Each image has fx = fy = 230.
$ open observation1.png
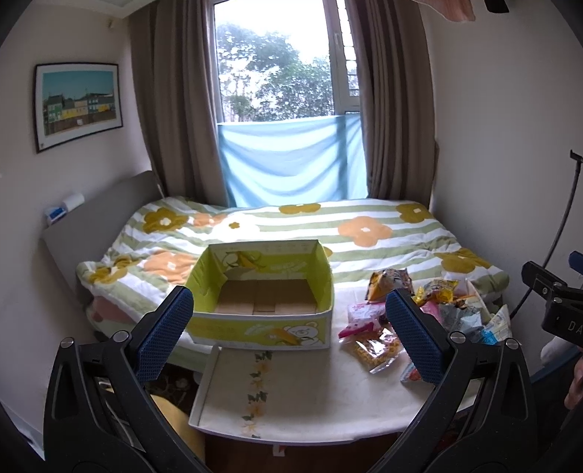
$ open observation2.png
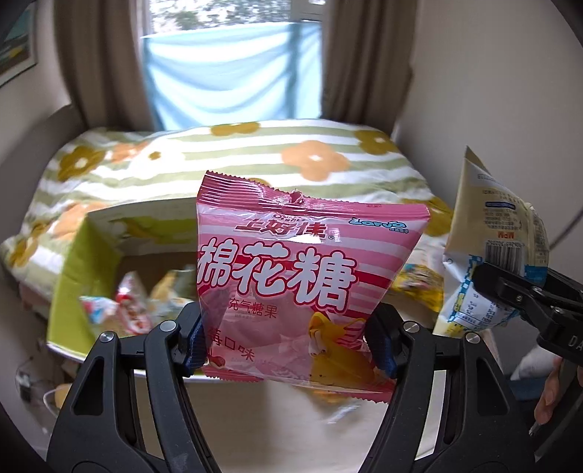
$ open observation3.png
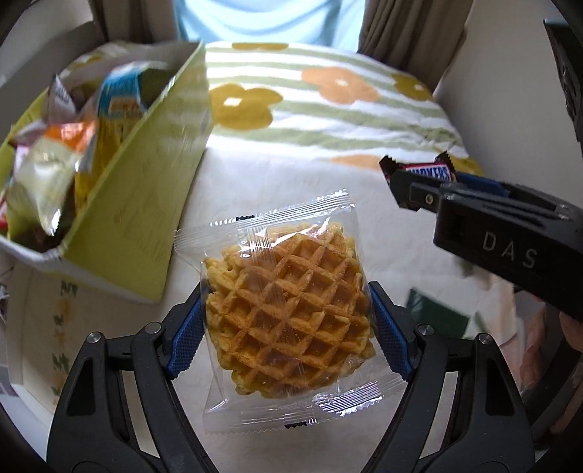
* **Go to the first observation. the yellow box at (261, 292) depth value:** 0.61 meters
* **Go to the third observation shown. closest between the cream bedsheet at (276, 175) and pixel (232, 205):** pixel (232, 205)
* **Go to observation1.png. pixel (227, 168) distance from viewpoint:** 1.61 meters
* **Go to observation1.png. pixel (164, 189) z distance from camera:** 1.53 meters
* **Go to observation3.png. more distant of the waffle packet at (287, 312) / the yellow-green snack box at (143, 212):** the yellow-green snack box
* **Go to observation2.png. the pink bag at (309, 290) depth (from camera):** 0.08 meters
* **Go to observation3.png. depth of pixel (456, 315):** 0.19 meters
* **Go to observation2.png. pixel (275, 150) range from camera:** 1.00 meters
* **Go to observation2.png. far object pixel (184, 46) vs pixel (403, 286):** pixel (184, 46)
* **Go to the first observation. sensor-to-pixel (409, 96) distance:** 1.16 meters
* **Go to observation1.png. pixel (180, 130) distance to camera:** 1.39 meters
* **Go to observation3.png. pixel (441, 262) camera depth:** 0.21 meters
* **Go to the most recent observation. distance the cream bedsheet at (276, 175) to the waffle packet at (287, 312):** 0.19 meters
